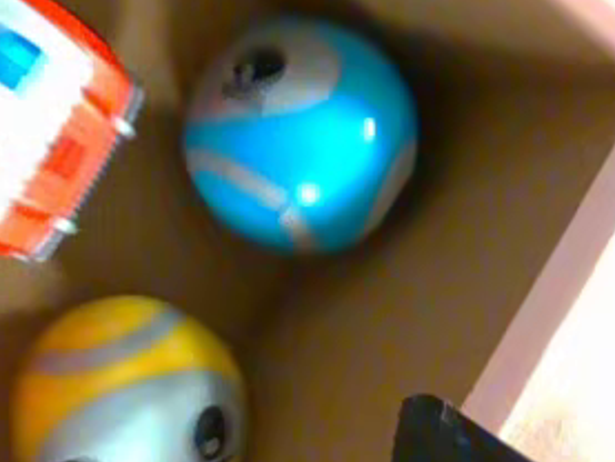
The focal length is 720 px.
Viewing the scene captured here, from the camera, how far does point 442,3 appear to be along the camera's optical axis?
0.167 m

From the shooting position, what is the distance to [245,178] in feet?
0.573

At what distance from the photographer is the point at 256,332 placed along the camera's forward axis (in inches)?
8.86

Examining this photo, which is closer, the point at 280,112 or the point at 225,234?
the point at 280,112

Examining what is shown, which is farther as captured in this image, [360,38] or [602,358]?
[602,358]

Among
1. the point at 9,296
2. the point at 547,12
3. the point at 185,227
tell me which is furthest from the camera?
the point at 185,227

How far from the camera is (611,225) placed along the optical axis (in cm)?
14.8

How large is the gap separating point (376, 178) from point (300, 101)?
0.026 metres

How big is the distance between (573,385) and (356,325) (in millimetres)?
134

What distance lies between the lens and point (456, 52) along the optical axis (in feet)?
0.607

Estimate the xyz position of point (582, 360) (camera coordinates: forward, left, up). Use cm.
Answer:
(29.0, -9.7, -4.6)

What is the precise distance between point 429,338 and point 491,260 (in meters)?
0.021

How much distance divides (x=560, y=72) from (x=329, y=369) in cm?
8.7

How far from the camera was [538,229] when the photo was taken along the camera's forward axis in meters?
0.158

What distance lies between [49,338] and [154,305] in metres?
0.028

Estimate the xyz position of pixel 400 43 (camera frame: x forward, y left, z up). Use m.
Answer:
(0.196, -0.024, 0.050)

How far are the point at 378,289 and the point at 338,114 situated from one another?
0.046 meters

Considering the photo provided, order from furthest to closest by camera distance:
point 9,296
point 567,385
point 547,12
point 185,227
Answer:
point 567,385 → point 185,227 → point 9,296 → point 547,12

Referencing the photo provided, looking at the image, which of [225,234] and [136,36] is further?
[225,234]

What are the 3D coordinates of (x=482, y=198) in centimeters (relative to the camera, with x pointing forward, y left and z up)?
(17.6, -3.9, 0.8)

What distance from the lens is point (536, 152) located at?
0.170 m

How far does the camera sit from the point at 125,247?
0.206m

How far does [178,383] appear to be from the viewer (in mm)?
174
